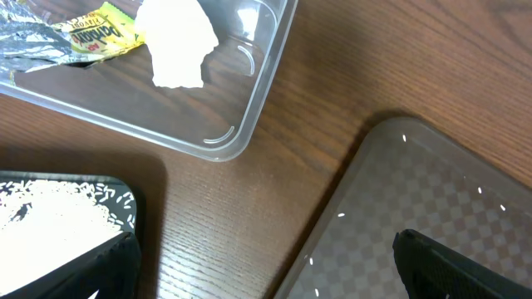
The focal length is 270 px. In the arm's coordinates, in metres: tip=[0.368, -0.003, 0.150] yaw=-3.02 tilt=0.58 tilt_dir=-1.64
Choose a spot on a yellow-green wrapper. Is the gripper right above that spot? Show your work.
Yellow-green wrapper: at (96, 26)
Where the gripper would land: (245, 205)
Gap right in the image ≈ -0.131 m
Gap up in the image ≈ 0.151 m
Image right, in the arm's axes = (cos(yaw), sin(yaw)) = (cos(-3.02), sin(-3.02)) = (-0.993, -0.121)
Image up, in the arm's axes = (-sin(yaw), cos(yaw)) = (0.121, -0.993)
Move = gap right * image right + gap up * image up = -0.131 * (-0.993, -0.121) + 0.151 * (0.121, -0.993) = (0.148, -0.134) m
New position = tip + move = (0.368, -0.003) + (0.148, -0.134) = (0.516, -0.137) m
Distance to move = sqrt(0.148^2 + (-0.134)^2) = 0.200 m
Lined up (within 0.02 m)? 0.200 >= 0.02, so no
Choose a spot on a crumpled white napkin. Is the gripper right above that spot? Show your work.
Crumpled white napkin: at (176, 41)
Where the gripper would land: (245, 205)
Gap right in the image ≈ -0.064 m
Gap up in the image ≈ 0.140 m
Image right, in the arm's axes = (cos(yaw), sin(yaw)) = (cos(-3.02), sin(-3.02)) = (-0.993, -0.121)
Image up, in the arm's axes = (-sin(yaw), cos(yaw)) = (0.121, -0.993)
Move = gap right * image right + gap up * image up = -0.064 * (-0.993, -0.121) + 0.140 * (0.121, -0.993) = (0.080, -0.131) m
New position = tip + move = (0.368, -0.003) + (0.080, -0.131) = (0.448, -0.134) m
Distance to move = sqrt(0.080^2 + (-0.131)^2) = 0.153 m
Lined up (within 0.02 m)? 0.153 >= 0.02, so no
